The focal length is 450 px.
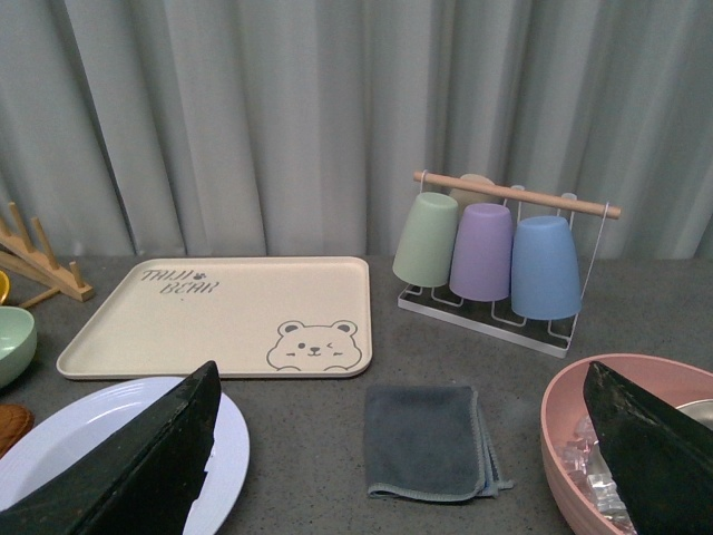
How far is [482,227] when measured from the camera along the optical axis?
1.722 ft

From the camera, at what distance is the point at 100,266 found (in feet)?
2.481

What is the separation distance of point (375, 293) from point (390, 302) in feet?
0.107

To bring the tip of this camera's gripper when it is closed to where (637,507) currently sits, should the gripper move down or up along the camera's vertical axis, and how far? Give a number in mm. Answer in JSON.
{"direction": "down", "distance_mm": 23}

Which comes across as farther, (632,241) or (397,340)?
(632,241)

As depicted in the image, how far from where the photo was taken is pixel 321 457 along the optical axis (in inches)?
16.72

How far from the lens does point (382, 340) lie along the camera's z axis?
58.2cm

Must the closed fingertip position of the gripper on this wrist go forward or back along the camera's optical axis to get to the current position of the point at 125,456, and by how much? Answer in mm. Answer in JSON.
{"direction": "back", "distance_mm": 31}

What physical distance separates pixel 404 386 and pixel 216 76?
19.33 inches

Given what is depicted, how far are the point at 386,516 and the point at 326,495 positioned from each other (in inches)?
2.15

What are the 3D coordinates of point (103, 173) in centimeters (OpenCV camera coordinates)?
(-40.7, -16.0, 70.6)

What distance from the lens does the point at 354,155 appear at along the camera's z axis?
70.1 cm

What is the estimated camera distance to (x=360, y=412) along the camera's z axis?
18.69 inches

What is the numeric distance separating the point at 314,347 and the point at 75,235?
1.661ft

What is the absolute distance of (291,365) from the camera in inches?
21.21

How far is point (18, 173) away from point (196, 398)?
843mm

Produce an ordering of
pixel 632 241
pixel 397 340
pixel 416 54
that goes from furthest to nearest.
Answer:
pixel 632 241, pixel 416 54, pixel 397 340

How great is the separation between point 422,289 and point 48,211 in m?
0.636

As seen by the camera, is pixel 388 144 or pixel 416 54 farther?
pixel 388 144

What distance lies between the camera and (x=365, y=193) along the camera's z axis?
2.427 ft

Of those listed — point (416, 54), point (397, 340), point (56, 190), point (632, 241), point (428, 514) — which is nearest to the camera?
point (428, 514)

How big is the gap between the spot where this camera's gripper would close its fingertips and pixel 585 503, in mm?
263

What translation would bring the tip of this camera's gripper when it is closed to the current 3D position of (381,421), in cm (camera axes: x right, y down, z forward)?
(1.7, 13.0, 35.3)

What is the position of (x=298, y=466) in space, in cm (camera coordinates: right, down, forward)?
(-5.6, 18.2, 41.6)

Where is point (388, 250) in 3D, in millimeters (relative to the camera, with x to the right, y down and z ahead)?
(55, -40, 791)

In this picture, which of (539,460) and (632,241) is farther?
(632,241)

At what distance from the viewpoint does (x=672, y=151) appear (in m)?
0.707
